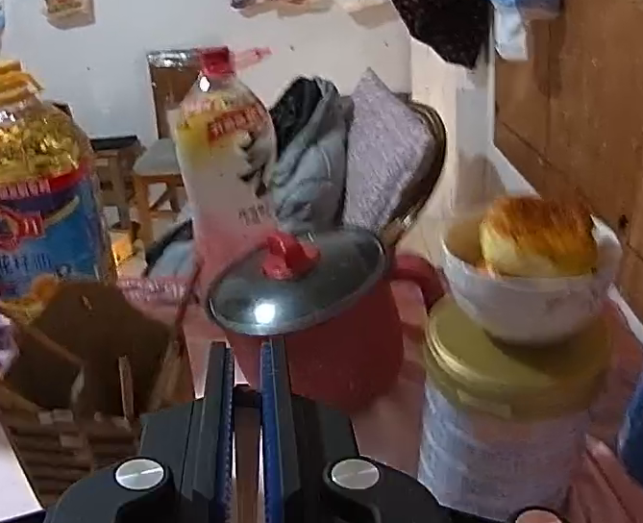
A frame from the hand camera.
Query: Depth of the slatted wooden utensil holder seen at (86, 363) from the viewer? Give it in cm. No need to be exact.
Result: Looks like 43 cm.
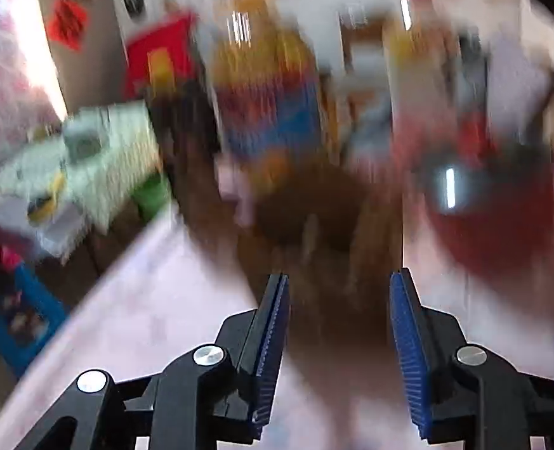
Query: Depth of the surface at (490, 366) from the viewer? Give it in cm. No need to be exact.
Result: Looks like 7 cm.
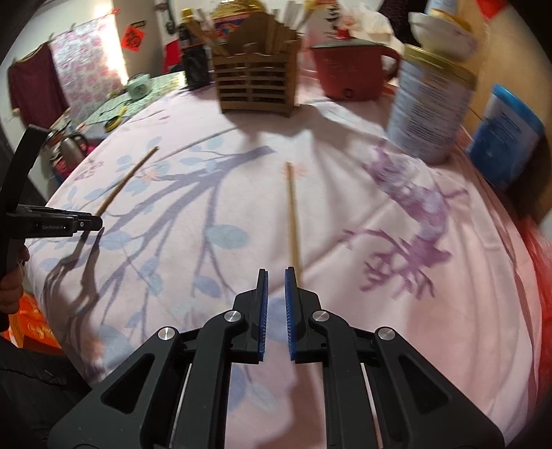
Query: Depth of the surface at (158, 236) from the viewer? Give it in cm. No need to be exact.
Result: Looks like 20 cm.
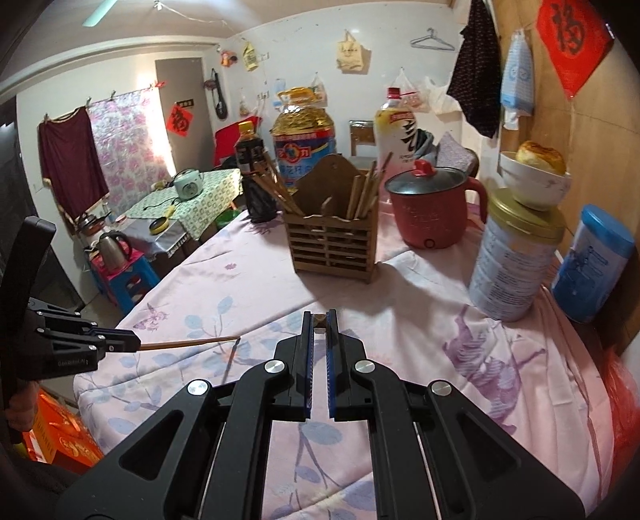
Query: Depth of the tin seen at (516, 264) from the viewer? Give it in cm. No need to be exact.
Result: Looks like 25 cm.
